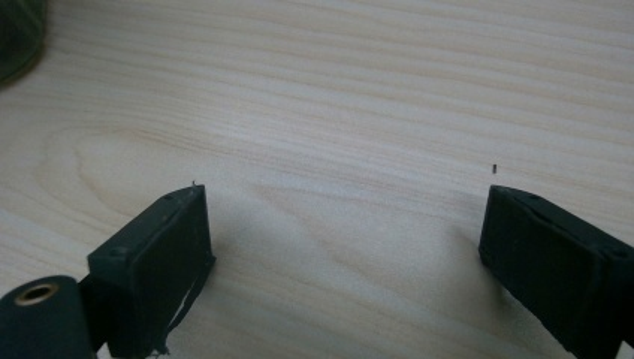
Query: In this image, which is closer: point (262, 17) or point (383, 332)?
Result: Point (383, 332).
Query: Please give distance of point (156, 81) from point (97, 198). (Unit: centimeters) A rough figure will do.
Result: 5 cm.
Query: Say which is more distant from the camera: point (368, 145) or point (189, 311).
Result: Point (368, 145).
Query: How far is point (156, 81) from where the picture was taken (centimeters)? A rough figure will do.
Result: 13 cm.
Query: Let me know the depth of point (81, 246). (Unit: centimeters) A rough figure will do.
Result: 10 cm.
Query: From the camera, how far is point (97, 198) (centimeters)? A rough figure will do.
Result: 11 cm.
